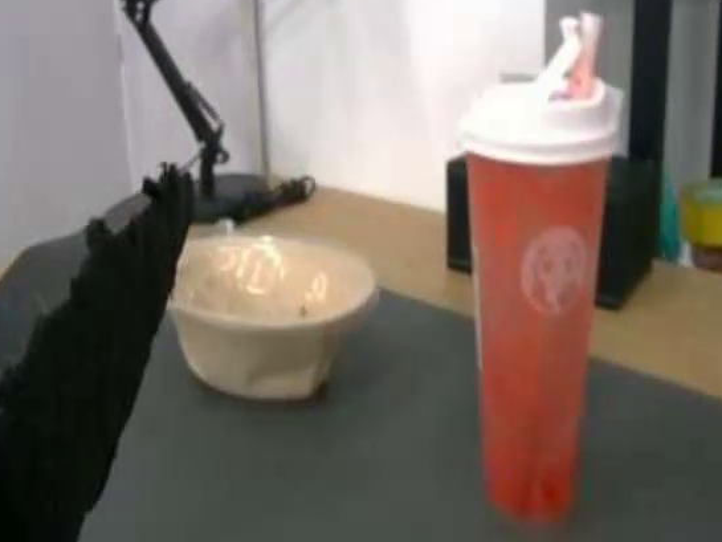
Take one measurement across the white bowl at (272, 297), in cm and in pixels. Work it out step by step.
Actual span: about 13.5 cm
Opposite edges: (260, 398), (280, 237)
Span in the image = sqrt((280 - 260)^2 + (398 - 237)^2) = 162 px
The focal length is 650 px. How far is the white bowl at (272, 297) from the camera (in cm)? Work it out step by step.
Distance = focal length * actual span / span in the image = 650 * 13.5 / 162 = 54.2 cm
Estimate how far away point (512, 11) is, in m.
0.816
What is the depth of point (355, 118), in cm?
100.2
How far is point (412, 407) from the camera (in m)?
0.498
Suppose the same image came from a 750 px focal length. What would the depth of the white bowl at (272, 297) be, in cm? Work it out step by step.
Distance = focal length * actual span / span in the image = 750 * 13.5 / 162 = 62.5 cm
